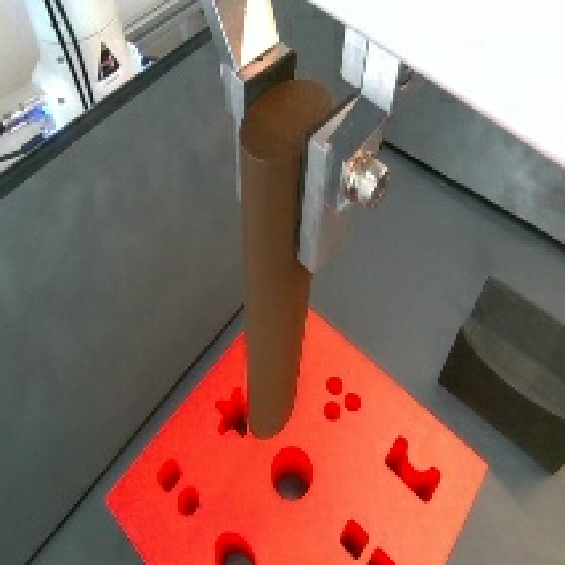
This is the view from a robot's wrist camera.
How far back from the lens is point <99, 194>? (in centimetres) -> Roughly 39.3 cm from the viewpoint.
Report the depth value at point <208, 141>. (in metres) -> 0.463 m, roughly.
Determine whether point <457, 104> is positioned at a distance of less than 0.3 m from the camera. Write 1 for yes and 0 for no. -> 0
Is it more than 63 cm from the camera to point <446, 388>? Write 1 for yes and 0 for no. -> 0
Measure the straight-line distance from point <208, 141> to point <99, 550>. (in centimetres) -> My estimate is 32.6 cm.
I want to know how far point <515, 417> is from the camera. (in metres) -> 0.388 m, roughly.
